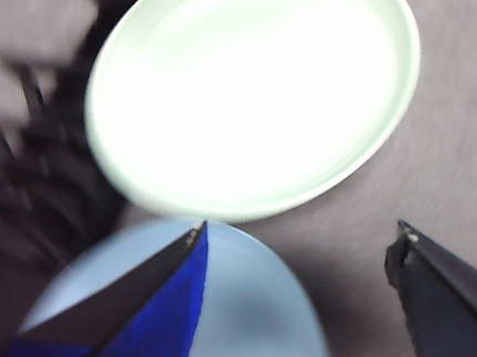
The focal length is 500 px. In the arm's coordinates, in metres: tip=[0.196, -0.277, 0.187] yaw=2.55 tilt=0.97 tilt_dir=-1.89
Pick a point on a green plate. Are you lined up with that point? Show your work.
Green plate: at (252, 80)
Going straight down, the gripper lands at: (423, 349)
Error right in the image ≈ -0.084 m
Error up in the image ≈ 0.168 m
Image right, in the arm's axes = (cos(yaw), sin(yaw)) = (cos(2.55), sin(2.55)) = (-0.830, 0.558)
Image up, in the arm's axes = (-sin(yaw), cos(yaw)) = (-0.558, -0.830)
Move = error right · image right + error up · image up = -0.084 · (-0.830, 0.558) + 0.168 · (-0.558, -0.830) = (-0.024, -0.186) m
New position = tip + move = (0.196, -0.277) + (-0.024, -0.186) = (0.172, -0.463) m
Distance to move = √((-0.024)² + (-0.186)²) = 0.188 m
Lined up (within 0.02 m)? 0.188 ≥ 0.02, so no
